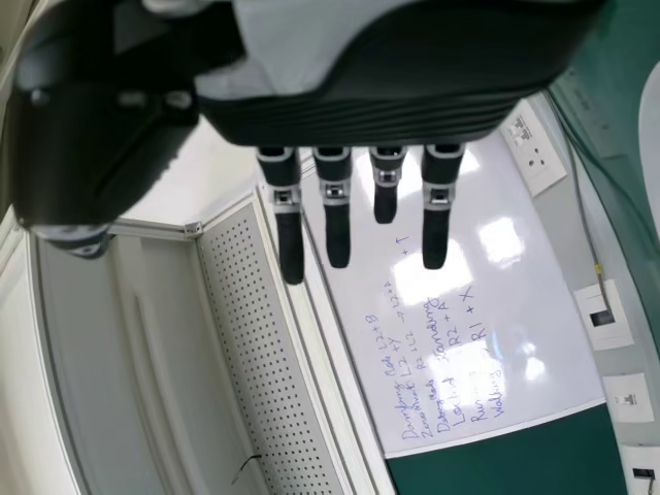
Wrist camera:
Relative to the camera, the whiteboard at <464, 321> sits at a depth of 0.618 m.
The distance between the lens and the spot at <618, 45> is 0.406 m.
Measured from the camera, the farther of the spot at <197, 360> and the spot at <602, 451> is the spot at <197, 360>.
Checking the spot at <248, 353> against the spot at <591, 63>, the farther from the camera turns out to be the spot at <248, 353>.
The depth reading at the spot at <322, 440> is 0.693 m.
